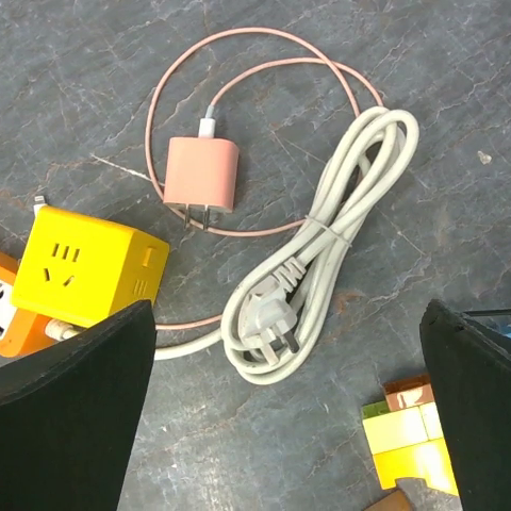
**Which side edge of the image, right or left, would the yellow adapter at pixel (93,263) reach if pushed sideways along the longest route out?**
right

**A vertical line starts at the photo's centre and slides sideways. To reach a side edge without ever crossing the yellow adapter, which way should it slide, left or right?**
right

